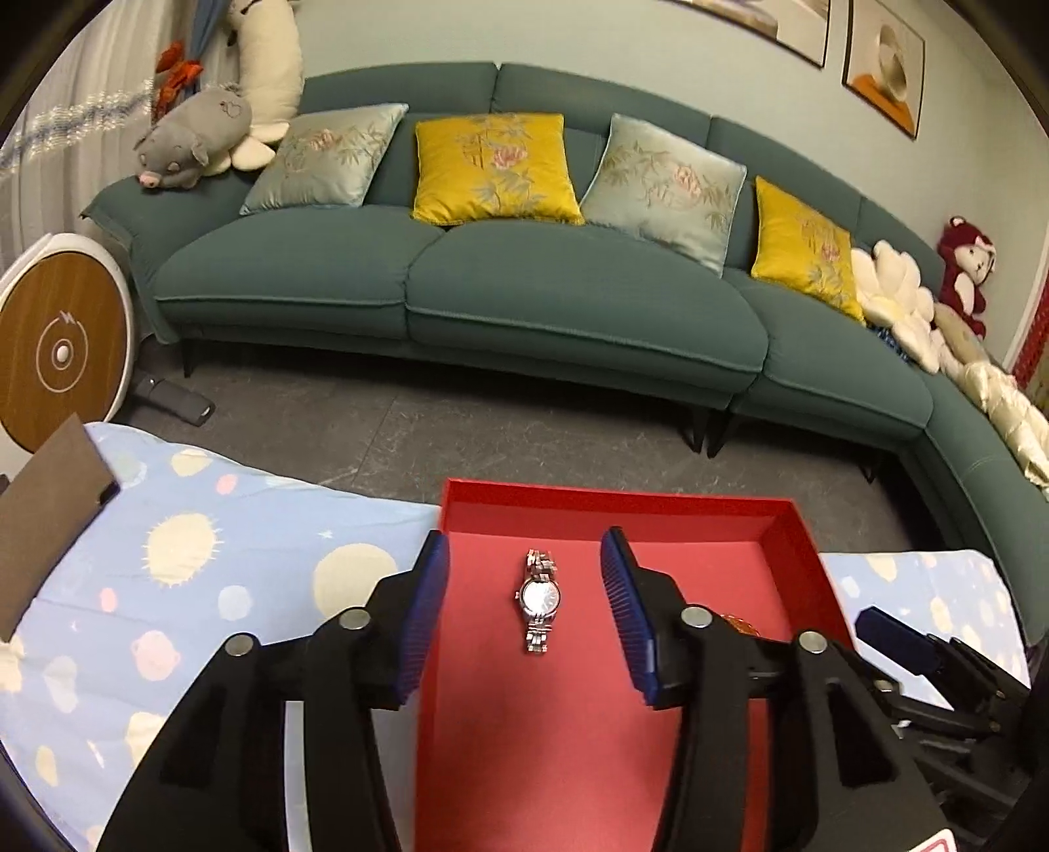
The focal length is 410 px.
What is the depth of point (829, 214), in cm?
97.9
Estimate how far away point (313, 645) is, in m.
0.067
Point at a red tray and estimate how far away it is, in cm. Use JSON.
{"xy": [548, 752], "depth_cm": 15.6}
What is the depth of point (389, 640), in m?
0.075
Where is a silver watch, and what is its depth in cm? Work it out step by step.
Pixel: (537, 599)
Endpoints: (515, 596), (558, 608)
Size in pixels = √((558 - 515)² + (608 - 596)²) = 45 px
Real size ≈ 2.4 cm
Depth = focal length · real size / size in pixels = 410 · 2.4 / 45 = 21.9 cm
